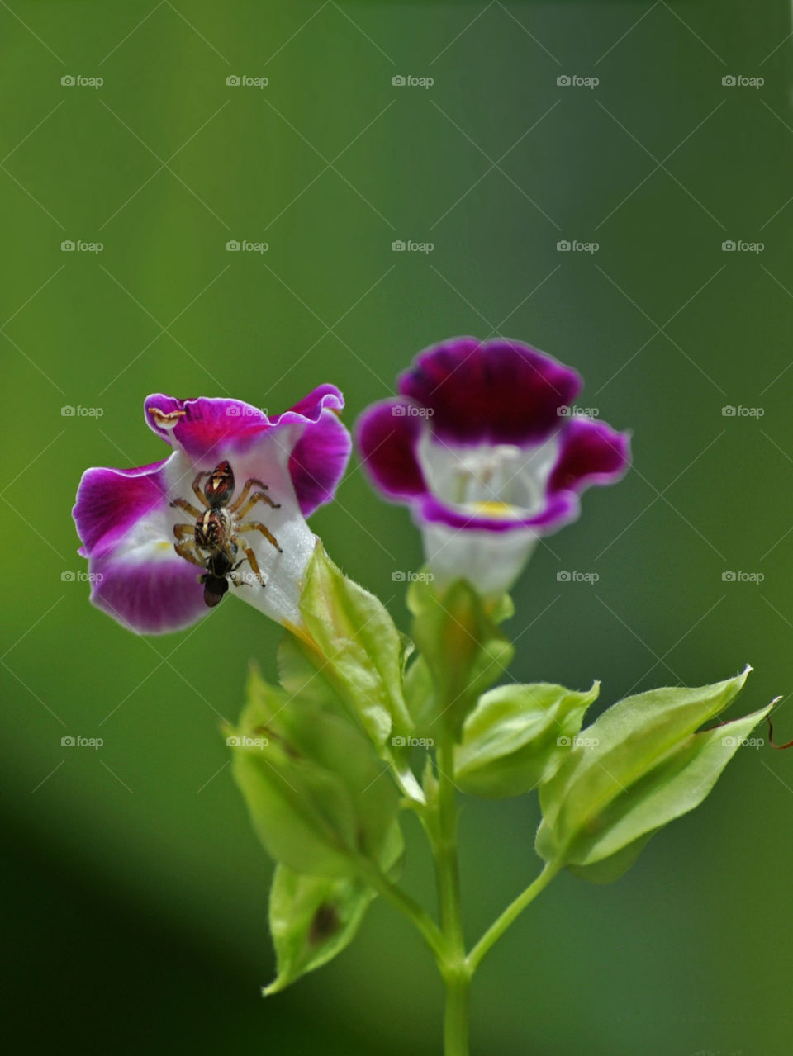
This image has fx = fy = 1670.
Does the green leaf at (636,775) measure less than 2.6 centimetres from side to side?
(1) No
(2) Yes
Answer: 2
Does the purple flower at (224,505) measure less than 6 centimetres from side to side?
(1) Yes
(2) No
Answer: 1
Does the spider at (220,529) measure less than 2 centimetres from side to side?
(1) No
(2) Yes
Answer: 2
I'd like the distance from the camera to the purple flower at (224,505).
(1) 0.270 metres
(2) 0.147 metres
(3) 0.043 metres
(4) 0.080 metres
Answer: 2
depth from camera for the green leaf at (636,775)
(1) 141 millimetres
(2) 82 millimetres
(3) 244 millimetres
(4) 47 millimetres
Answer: 1
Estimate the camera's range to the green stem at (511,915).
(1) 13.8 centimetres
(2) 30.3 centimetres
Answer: 1
